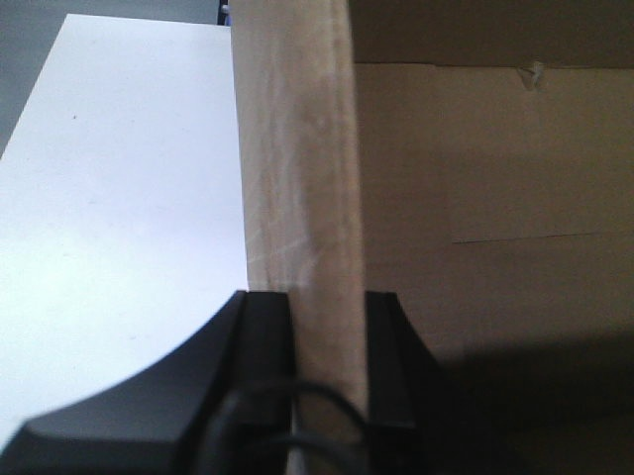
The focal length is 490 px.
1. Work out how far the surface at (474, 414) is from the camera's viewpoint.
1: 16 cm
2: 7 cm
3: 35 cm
2: 7 cm
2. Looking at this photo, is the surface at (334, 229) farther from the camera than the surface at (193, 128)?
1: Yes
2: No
2: No
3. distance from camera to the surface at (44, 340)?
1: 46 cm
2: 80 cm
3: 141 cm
1: 46 cm
